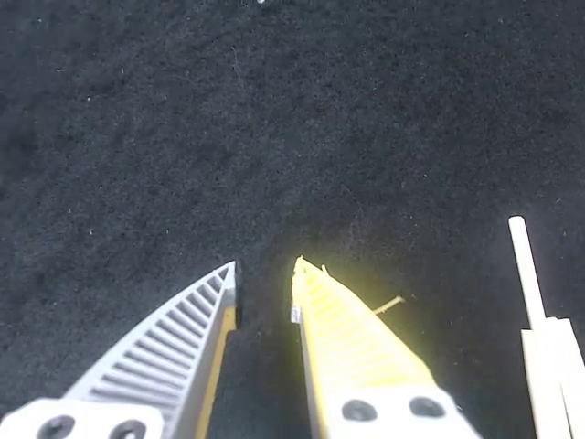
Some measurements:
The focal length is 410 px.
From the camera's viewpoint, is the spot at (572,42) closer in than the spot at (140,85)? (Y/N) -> N
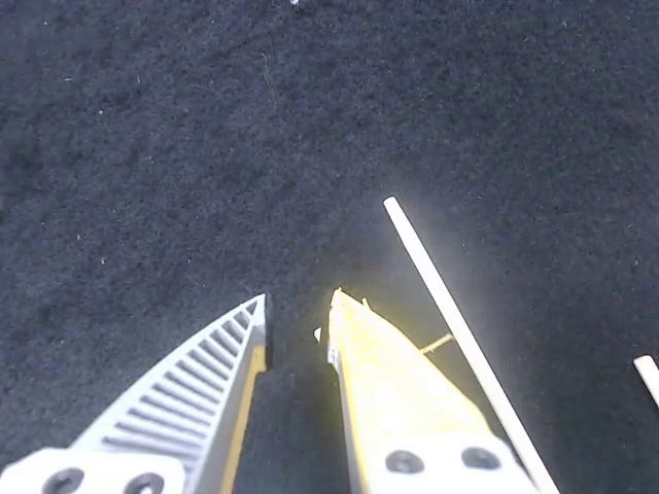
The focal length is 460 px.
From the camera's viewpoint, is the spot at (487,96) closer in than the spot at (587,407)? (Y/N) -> N
